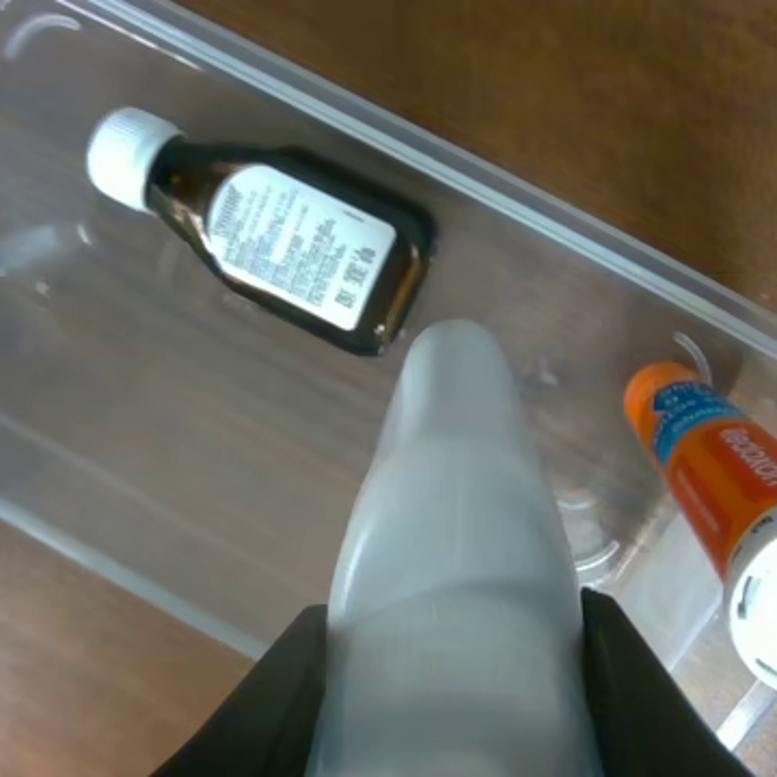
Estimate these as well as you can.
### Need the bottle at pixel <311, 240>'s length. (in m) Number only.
0.115

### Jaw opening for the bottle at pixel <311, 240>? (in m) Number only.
0.047

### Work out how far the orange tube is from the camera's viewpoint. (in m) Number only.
0.144

